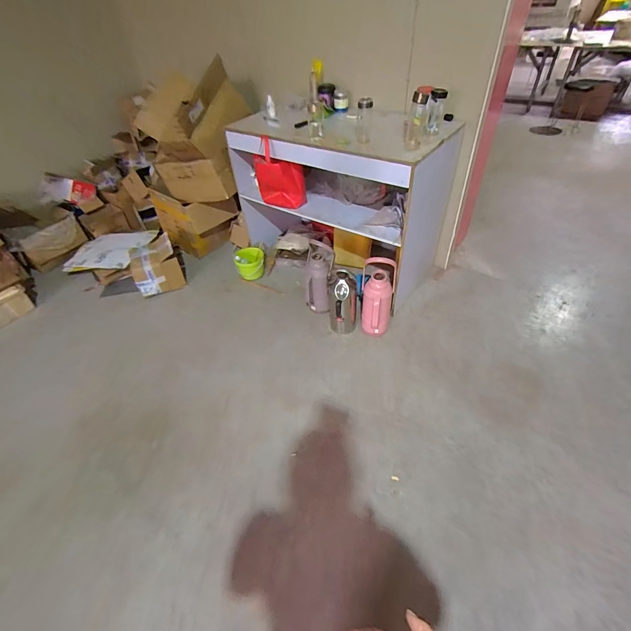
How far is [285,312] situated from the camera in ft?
6.63

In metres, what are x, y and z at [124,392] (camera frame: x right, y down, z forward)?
(-0.922, 0.373, 1.654)

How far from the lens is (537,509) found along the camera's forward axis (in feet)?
4.16

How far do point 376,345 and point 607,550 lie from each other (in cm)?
112.7

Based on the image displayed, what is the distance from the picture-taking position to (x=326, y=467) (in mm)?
1386

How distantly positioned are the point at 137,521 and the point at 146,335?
0.91 meters

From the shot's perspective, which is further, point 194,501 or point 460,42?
point 460,42

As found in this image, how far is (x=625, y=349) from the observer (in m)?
1.59

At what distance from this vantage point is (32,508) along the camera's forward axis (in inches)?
51.50

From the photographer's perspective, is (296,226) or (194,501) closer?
(194,501)

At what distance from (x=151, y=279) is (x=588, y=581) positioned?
7.650 feet

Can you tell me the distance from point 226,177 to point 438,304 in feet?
4.75

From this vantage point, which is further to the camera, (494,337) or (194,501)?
(494,337)

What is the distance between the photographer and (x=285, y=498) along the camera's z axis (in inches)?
51.96

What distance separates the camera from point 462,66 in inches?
61.65

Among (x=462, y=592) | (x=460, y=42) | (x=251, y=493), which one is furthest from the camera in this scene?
(x=460, y=42)

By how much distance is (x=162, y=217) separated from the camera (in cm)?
226.5

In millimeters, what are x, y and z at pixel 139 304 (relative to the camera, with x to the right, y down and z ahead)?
(-1034, -64, 2009)

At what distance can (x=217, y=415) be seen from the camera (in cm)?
157.6

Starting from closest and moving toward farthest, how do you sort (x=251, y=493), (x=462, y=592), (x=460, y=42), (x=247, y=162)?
(x=462, y=592) < (x=251, y=493) < (x=460, y=42) < (x=247, y=162)

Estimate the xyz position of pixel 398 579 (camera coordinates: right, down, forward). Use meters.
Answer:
(0.265, 0.842, 1.094)

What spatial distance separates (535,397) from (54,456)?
2.14 m

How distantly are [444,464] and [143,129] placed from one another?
108.53 inches
